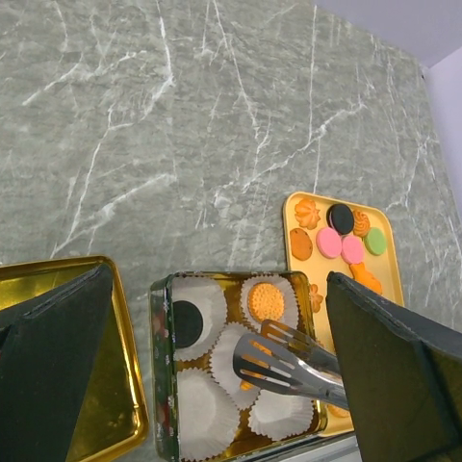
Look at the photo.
The yellow tray at column 113, row 419 must be brought in line with the gripper. Does it move left or right in the image? Answer in JSON. -> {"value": "right"}
Answer farther or closer: relative to the camera, which way must the orange cookie at column 301, row 244 move to reach the yellow tray at column 113, row 419? Answer in JSON. -> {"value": "closer"}
For the yellow tray at column 113, row 419, the stationary target, which direction must the orange cookie at column 301, row 244 be moved horizontally in the image? Answer in JSON. -> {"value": "left"}
